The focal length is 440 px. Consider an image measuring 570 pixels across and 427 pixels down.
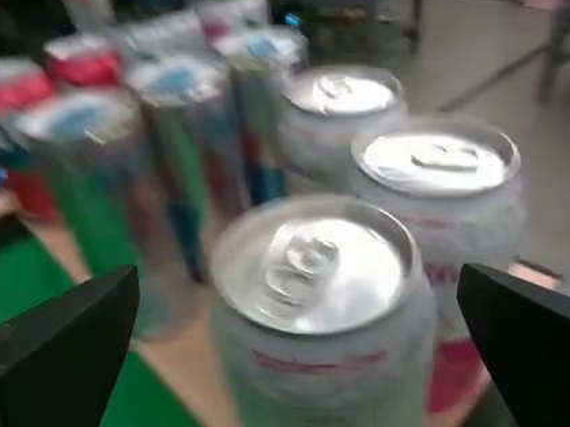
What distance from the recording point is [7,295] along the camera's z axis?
0.51 metres

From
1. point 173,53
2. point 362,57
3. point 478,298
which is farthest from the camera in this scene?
point 362,57

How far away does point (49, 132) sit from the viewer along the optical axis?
18.0 cm

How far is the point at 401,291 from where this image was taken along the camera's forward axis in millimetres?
118

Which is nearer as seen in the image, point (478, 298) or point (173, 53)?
point (478, 298)

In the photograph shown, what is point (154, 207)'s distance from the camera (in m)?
0.22

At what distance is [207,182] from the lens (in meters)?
0.24

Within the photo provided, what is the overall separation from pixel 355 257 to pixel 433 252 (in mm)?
31

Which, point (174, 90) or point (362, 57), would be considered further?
point (362, 57)

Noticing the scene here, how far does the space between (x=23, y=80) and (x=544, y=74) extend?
2.83m

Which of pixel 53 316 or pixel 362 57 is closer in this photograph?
pixel 53 316

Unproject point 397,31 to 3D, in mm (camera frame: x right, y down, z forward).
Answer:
(856, -1381, 3374)

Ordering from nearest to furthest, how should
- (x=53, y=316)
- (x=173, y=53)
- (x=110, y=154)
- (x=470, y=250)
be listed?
(x=53, y=316), (x=470, y=250), (x=110, y=154), (x=173, y=53)

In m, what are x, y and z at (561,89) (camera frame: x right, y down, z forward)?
(1.605, -0.724, 2.606)

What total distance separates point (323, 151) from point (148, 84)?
0.09 metres

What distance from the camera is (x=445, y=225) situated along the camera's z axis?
139 mm

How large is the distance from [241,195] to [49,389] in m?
0.19

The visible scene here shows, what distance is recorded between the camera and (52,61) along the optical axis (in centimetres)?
33.1

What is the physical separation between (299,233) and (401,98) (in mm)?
98

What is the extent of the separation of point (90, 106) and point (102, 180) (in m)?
0.04

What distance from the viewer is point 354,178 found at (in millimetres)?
156

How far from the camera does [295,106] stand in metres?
0.20

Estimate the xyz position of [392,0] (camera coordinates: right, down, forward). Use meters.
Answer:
(0.793, -1.575, 3.276)
